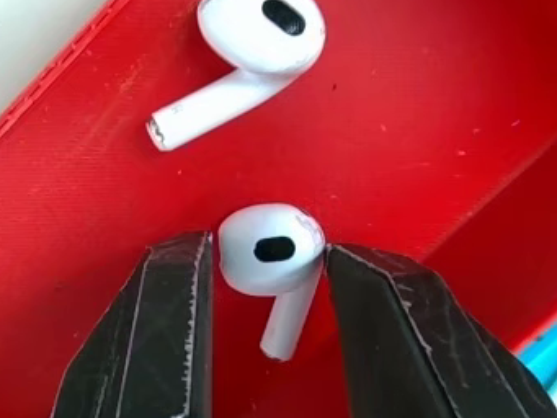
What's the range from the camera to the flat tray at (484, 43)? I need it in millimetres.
107 millimetres
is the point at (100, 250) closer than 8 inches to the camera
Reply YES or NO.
YES
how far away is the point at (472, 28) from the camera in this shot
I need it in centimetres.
10.6 centimetres
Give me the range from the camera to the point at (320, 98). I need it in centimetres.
10.4 centimetres
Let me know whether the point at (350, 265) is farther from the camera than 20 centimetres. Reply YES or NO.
NO
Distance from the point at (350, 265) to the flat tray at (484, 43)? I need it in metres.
0.044 metres
